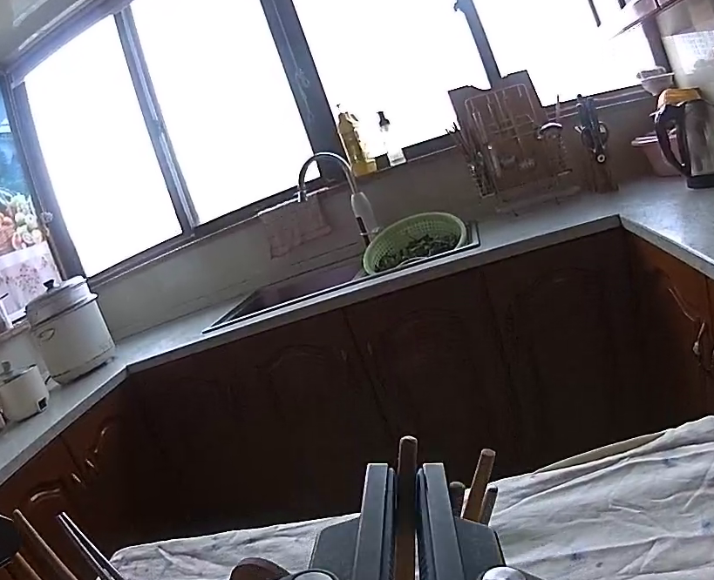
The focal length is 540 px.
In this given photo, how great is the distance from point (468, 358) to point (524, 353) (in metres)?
0.139

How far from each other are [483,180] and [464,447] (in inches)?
30.47

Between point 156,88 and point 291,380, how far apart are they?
145.6 centimetres

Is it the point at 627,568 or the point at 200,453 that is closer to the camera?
the point at 627,568

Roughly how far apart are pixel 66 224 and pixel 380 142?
1532 millimetres

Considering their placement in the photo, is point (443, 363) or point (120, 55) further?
point (120, 55)

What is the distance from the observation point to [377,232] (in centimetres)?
167.8

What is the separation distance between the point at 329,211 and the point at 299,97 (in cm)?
49.9

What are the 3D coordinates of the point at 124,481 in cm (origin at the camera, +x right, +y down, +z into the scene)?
(-66.1, 51.6, 133.5)

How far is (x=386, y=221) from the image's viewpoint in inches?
69.89

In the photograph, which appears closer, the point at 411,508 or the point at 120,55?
the point at 411,508

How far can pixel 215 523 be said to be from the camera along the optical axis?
160.7 centimetres

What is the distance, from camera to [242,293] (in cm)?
198.1

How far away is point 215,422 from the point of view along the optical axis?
1.491m

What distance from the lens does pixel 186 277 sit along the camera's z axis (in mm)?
2036

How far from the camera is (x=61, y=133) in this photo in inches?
85.57

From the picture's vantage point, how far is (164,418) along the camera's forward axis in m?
1.521

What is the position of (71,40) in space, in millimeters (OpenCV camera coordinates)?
(-1327, -1176, 2042)

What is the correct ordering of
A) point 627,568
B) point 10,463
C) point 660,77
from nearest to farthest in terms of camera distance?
point 627,568, point 10,463, point 660,77

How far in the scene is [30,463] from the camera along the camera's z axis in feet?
3.460

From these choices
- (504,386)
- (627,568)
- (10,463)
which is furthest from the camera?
(504,386)

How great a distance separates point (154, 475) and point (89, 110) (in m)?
1.635

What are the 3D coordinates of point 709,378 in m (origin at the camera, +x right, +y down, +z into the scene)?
(0.612, 0.143, 0.783)
